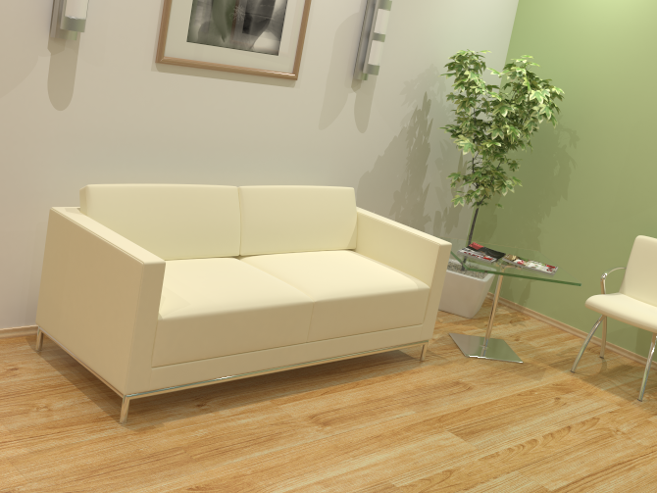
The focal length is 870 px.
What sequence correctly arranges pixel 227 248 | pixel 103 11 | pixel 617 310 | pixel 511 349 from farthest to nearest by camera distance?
pixel 511 349
pixel 617 310
pixel 227 248
pixel 103 11

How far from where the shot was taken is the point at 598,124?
6103 millimetres

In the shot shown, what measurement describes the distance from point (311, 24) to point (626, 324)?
9.83 ft

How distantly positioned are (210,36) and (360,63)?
1167 mm

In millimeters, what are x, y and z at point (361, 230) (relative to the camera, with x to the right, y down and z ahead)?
(207, -100, 5464)

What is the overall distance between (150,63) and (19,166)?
866mm

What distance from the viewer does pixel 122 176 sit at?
4.67 metres

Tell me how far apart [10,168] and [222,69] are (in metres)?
1.29

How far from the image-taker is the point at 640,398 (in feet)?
17.2

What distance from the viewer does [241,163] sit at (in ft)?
17.0

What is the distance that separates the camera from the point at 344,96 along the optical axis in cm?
560

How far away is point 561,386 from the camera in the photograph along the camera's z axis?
526 cm

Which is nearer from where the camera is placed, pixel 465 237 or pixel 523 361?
pixel 523 361

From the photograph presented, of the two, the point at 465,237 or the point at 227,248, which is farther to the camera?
the point at 465,237

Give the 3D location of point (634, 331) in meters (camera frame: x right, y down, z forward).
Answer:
(2.11, 0.59, 5.99)

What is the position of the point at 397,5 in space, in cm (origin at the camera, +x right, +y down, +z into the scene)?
(46, -160, 568)

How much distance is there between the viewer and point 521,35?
21.4ft

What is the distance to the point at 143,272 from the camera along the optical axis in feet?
12.0

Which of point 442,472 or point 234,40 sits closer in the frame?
point 442,472

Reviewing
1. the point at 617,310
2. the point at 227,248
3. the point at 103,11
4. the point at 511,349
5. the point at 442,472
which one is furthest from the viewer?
the point at 511,349

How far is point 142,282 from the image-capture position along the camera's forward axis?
12.1ft

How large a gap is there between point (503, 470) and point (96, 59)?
9.23 feet

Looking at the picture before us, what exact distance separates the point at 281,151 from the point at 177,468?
7.72ft
